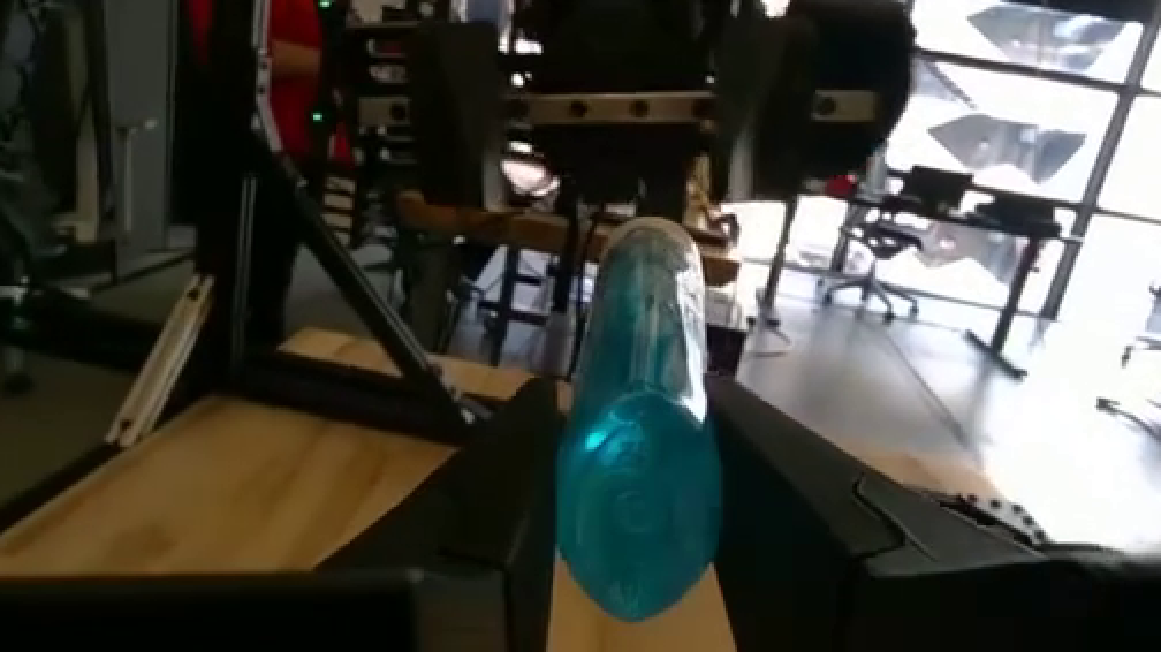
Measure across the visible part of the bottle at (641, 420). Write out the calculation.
Physical span: about 1.6 cm
Edges: (570, 420), (706, 420)
Apparent span = 706 - 570 = 136 px
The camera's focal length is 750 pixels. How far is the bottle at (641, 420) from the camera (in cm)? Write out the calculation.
Distance = focal length * physical span / apparent span = 750 * 1.6 / 136 = 8.8 cm
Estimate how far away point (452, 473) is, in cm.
7.4
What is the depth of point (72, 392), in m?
2.212
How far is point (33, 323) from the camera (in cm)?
69.5
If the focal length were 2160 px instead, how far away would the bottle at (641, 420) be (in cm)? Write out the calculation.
Distance = focal length * physical span / apparent span = 2160 * 1.6 / 136 = 25.4 cm
